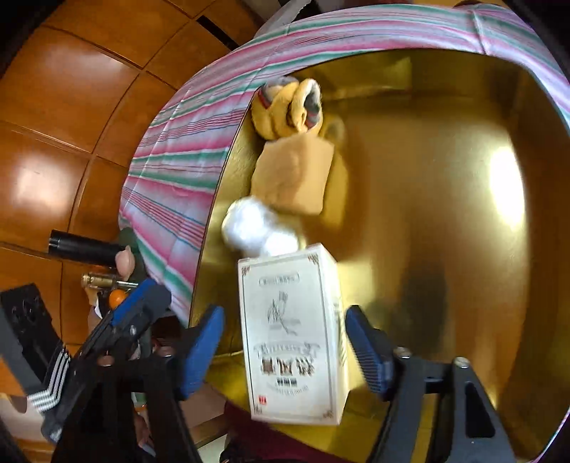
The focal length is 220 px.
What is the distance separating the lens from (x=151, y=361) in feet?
0.226

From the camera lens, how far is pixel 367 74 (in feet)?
0.457

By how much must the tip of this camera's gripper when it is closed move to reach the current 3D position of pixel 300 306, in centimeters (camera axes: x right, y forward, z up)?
(0.8, -1.9, 0.7)

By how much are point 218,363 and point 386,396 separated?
5.48 inches

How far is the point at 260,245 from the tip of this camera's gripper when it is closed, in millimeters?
53

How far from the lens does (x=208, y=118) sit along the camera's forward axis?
0.328 metres

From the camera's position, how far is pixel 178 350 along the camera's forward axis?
0.252 feet

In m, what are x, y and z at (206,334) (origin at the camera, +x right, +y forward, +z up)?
(-0.036, 0.093, -0.040)

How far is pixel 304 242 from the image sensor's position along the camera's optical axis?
0.576ft

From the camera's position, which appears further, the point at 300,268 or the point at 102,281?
the point at 102,281

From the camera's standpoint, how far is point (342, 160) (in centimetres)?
17.0

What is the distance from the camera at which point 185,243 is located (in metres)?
0.270

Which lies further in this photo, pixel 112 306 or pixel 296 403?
pixel 112 306

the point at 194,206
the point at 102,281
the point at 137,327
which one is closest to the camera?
the point at 137,327

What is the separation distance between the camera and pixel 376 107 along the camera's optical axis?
159 mm

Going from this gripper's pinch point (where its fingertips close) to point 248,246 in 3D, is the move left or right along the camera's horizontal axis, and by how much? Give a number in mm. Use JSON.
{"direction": "left", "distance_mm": 27}

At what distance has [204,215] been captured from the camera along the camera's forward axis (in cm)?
25.8

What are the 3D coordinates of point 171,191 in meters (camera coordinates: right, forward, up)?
(-0.193, 0.334, 0.101)

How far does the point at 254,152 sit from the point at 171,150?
1.001 feet

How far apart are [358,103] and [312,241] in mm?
144

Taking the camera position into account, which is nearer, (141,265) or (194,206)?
(194,206)

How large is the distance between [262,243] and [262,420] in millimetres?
120

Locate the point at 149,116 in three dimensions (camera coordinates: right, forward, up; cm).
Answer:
(-51.5, 61.3, 51.2)

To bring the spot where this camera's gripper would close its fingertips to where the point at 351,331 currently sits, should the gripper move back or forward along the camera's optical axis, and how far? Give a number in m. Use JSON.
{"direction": "back", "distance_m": 0.030}

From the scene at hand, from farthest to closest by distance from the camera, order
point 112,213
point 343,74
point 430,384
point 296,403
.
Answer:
point 112,213 → point 343,74 → point 296,403 → point 430,384

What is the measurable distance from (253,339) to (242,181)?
13.2 centimetres

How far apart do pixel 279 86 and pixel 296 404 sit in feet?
0.746
